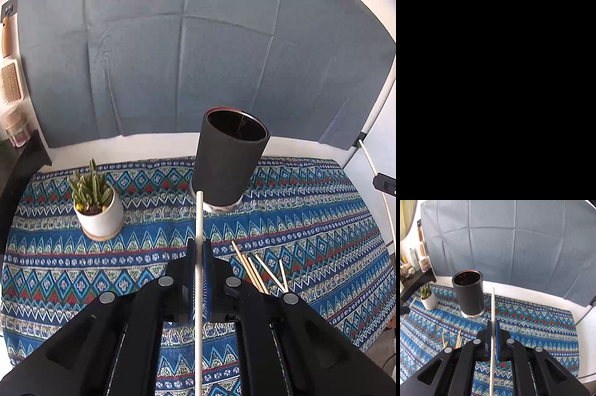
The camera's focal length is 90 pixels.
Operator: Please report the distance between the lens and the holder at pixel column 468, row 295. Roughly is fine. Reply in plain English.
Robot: It's 29 cm away.
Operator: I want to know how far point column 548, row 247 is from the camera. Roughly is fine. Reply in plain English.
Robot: 31 cm, roughly.
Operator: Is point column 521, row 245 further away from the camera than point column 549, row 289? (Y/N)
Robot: N
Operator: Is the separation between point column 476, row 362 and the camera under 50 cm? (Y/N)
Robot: Y
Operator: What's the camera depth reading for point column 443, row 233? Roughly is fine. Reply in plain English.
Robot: I'd say 35 cm.
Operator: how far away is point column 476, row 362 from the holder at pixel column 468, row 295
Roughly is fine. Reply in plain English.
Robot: About 23 cm.
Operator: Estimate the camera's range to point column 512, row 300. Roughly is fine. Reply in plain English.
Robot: Its depth is about 45 cm.
